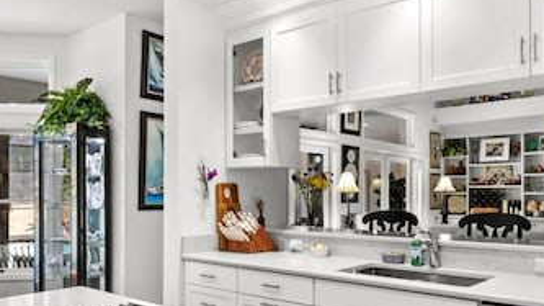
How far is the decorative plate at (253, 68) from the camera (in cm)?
364.1
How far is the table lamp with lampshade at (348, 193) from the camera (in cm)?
356.2
